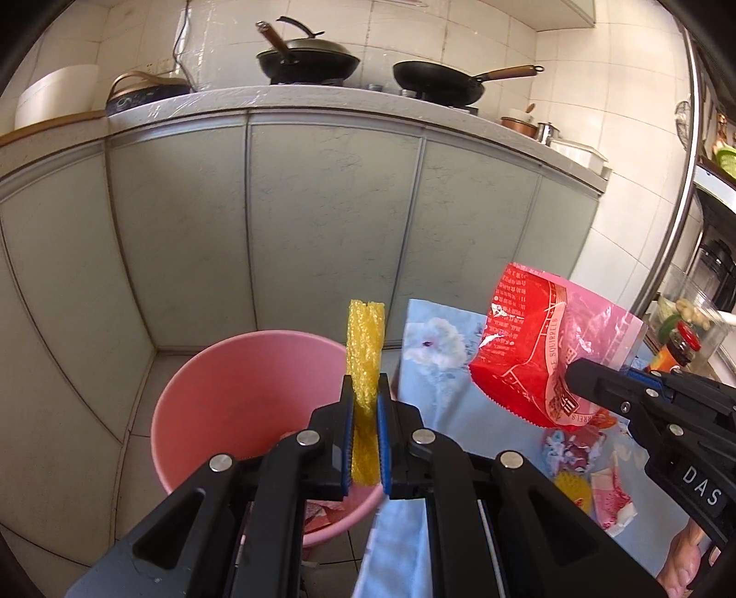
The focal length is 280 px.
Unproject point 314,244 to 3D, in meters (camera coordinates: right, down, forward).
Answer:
(-0.127, -0.169, 0.681)

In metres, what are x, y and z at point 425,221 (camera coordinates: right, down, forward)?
(0.154, -0.238, 0.701)

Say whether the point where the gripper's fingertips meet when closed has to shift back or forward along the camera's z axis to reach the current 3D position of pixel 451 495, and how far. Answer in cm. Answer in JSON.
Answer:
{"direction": "back", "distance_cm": 7.5}

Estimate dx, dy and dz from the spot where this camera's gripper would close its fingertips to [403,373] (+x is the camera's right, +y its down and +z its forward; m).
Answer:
(0.039, 0.029, 0.159)

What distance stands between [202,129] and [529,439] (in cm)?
76.9

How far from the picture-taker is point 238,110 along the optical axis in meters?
0.440

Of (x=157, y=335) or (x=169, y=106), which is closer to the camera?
(x=169, y=106)

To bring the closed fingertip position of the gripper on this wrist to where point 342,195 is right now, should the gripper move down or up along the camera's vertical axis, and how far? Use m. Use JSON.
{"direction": "up", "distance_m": 0.307}

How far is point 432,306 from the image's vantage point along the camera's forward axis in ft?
1.230

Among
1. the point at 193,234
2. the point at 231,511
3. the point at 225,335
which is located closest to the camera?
the point at 231,511

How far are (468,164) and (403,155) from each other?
17.7 cm

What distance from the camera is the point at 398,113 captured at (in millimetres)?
506

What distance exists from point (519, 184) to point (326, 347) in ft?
2.408

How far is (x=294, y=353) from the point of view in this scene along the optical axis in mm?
315

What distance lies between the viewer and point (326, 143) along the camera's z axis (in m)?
0.536

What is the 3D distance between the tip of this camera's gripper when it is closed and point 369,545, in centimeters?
12.6

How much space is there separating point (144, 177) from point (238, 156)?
0.250m

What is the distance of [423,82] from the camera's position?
2.084ft

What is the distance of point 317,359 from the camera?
1.024ft

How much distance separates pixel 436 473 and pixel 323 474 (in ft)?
0.101

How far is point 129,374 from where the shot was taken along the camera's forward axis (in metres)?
0.578

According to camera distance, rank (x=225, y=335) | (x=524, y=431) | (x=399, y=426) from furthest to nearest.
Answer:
(x=225, y=335) → (x=524, y=431) → (x=399, y=426)

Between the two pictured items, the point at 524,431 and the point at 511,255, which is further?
the point at 511,255

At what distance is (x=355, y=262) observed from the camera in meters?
0.738

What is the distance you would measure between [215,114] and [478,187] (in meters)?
0.666

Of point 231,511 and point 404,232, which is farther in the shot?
point 404,232

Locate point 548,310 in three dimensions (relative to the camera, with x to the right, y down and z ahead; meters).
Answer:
(0.092, -0.001, 0.123)
